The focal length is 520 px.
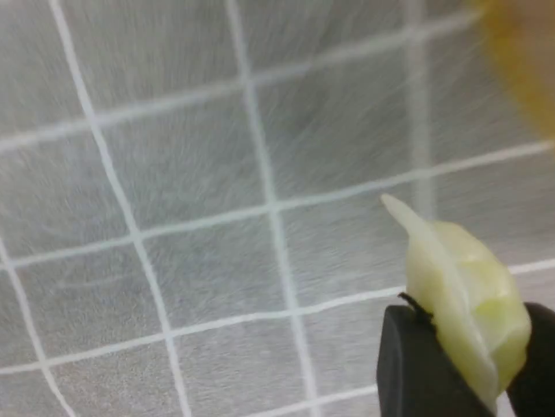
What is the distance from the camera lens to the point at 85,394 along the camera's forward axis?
193 millimetres

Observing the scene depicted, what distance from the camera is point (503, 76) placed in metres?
0.14

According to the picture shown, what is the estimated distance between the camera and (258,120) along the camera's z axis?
5.93 inches

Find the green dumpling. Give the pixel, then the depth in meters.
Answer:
(466, 278), 0.103 meters

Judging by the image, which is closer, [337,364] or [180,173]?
[180,173]

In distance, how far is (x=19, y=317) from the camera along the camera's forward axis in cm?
18.2

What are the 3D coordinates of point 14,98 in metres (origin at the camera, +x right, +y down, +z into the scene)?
(-0.077, -0.032, 0.151)

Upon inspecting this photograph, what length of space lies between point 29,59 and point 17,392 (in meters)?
0.12

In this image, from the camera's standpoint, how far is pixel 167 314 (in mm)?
178

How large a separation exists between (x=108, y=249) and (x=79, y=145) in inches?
1.41

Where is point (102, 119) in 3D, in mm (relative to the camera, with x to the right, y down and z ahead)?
(-51, -26, 153)

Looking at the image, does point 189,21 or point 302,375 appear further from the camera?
point 302,375

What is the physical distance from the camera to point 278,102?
14.8cm

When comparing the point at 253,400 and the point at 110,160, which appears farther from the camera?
the point at 253,400

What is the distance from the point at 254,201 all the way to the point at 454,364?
3.17 inches

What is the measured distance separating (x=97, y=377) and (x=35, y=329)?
28mm

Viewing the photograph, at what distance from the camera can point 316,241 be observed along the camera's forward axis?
16.5 centimetres

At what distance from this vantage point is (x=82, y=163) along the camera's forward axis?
159 mm
